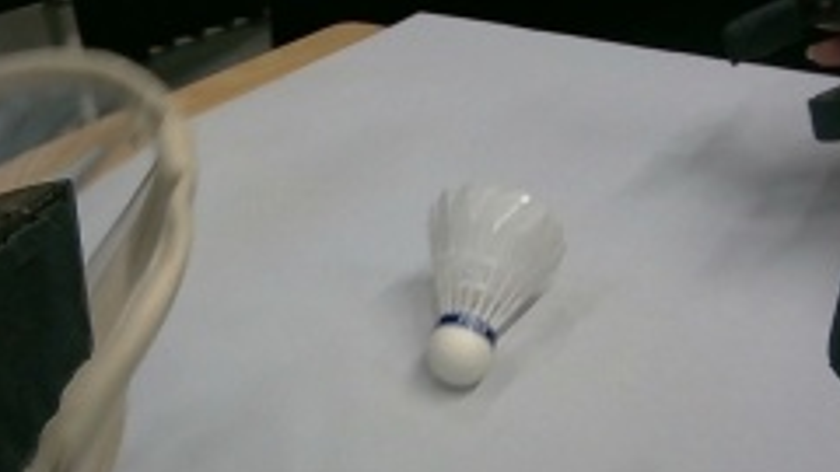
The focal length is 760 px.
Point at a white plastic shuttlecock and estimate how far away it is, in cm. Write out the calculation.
Pixel: (495, 229)
Edge pixels: (494, 345), (498, 188)
Apparent size = sqrt((498 - 494)^2 + (345 - 188)^2) = 157 px
True size ≈ 6.6 cm
Depth = focal length * true size / apparent size = 760 * 6.6 / 157 = 31.9 cm
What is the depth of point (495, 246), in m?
0.314
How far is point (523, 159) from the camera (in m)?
0.468
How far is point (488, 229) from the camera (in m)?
0.318
